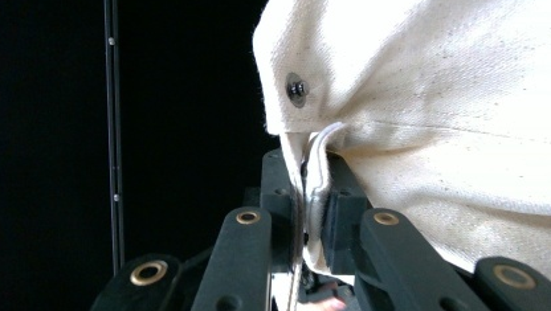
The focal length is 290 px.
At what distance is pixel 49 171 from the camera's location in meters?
0.921

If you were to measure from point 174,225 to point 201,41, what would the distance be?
711 mm

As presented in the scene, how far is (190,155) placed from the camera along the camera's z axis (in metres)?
1.108

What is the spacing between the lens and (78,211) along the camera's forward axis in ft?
3.172

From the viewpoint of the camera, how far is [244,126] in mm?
1187

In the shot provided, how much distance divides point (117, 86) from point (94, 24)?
204mm

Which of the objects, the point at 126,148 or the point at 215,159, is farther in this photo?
the point at 215,159

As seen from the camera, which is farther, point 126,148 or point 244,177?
point 244,177

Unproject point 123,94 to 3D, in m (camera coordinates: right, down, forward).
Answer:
(-0.521, -0.209, 0.985)

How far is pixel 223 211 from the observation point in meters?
1.192

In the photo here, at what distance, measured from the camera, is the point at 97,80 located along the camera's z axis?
3.108 ft

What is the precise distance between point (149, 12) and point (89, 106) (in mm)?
382

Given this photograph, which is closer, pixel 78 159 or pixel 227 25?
pixel 78 159

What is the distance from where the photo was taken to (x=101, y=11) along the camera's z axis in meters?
0.930

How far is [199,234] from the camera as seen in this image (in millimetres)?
1160

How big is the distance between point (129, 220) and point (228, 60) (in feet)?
2.316

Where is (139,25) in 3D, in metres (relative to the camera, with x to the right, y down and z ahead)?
(-0.468, -0.448, 0.986)

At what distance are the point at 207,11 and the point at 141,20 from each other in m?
0.241

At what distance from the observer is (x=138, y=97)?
100.6 cm

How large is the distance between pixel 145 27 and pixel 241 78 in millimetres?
384

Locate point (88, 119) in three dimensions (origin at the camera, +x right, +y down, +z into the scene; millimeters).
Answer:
(-620, -118, 948)
